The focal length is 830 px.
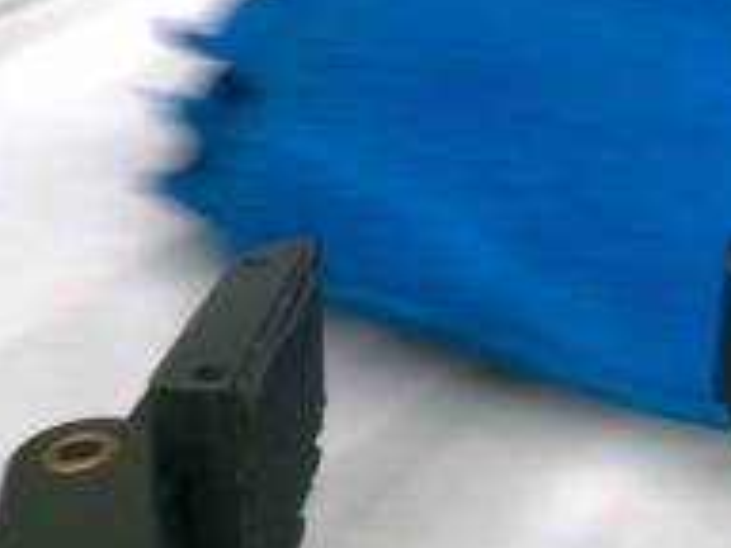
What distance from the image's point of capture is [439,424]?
5.95 inches

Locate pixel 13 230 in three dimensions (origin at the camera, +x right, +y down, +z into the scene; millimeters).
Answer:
(-69, -9, 168)

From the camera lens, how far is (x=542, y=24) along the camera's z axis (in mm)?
177

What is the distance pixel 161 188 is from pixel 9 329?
38 mm

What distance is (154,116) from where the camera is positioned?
0.182m

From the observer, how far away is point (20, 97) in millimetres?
184

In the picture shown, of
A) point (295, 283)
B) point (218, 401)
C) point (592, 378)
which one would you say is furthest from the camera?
point (592, 378)

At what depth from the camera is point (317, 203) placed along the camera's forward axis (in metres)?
0.149

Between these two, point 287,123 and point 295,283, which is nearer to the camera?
point 295,283

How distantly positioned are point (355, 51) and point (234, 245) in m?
0.050

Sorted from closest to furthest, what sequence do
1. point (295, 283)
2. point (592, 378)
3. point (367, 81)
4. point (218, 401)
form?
point (218, 401)
point (295, 283)
point (592, 378)
point (367, 81)

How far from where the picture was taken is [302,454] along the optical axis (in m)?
0.089

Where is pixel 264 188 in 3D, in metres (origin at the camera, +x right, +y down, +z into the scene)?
(-0.018, -0.016, 0.150)

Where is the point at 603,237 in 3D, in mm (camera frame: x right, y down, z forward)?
(46, -7, 154)

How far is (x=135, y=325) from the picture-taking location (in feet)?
0.522

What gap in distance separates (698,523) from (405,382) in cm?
5.8

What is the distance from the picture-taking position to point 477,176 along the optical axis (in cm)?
15.9

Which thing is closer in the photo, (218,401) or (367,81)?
(218,401)

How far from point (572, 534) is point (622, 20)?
0.110 m

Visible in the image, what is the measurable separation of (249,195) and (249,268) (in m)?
0.060

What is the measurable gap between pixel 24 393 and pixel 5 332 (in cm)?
1.3

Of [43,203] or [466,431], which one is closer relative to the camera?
[466,431]

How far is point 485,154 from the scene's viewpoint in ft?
0.530
